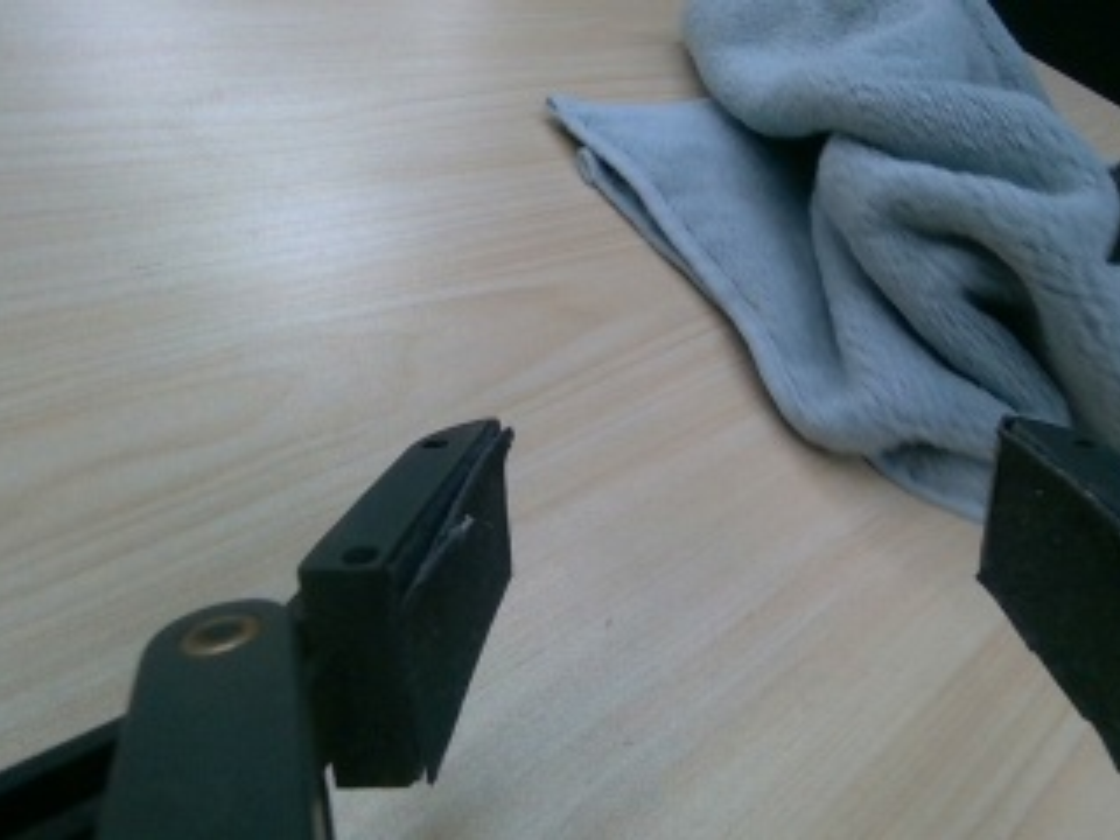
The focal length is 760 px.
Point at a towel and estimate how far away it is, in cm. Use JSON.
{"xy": [911, 246], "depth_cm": 21.7}
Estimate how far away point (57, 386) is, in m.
0.17
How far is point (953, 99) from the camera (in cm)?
22.1
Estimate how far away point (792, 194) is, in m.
0.30
